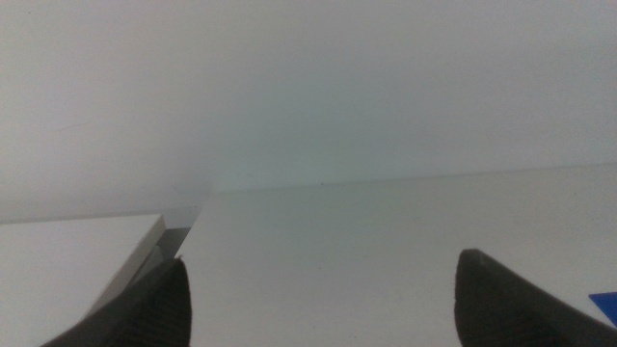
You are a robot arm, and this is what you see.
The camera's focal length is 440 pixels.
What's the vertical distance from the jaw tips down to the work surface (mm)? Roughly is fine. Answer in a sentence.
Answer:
I'd estimate 199 millimetres.
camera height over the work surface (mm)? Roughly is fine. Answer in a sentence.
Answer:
It's 272 millimetres up.
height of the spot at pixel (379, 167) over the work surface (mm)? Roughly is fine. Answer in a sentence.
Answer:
Its height is 22 millimetres.
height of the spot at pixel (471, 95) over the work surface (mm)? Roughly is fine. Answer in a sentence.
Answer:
Its height is 119 millimetres.
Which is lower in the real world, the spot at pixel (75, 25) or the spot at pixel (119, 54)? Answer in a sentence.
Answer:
The spot at pixel (119, 54) is lower.
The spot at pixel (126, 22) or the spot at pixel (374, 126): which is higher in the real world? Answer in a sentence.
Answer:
It's the spot at pixel (126, 22).
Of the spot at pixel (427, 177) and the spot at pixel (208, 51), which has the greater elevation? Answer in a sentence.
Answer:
It's the spot at pixel (208, 51).
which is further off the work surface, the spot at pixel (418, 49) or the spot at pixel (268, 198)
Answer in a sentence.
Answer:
It's the spot at pixel (418, 49).
